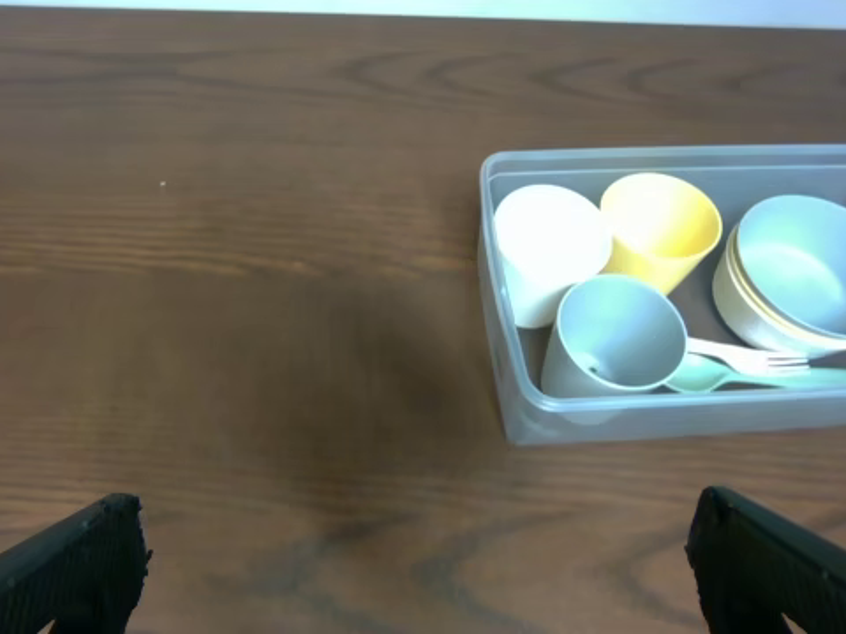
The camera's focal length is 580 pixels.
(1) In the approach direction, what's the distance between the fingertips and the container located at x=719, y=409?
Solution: ~19.2 cm
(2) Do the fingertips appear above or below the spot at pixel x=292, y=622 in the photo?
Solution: above
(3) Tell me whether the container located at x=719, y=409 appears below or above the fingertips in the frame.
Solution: above
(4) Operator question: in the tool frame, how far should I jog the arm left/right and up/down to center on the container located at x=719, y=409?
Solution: right 17.5 cm / down 11.2 cm
